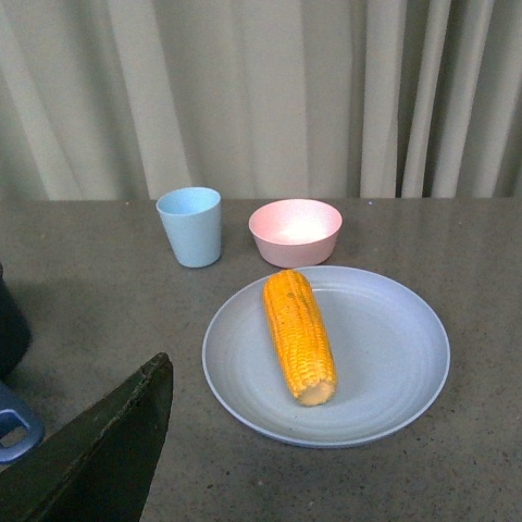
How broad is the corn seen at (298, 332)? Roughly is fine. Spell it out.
five centimetres
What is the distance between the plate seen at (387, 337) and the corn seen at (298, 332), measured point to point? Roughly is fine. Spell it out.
ten centimetres
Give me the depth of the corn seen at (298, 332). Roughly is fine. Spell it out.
thirty-seven centimetres
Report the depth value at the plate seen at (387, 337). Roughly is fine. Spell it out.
forty-three centimetres
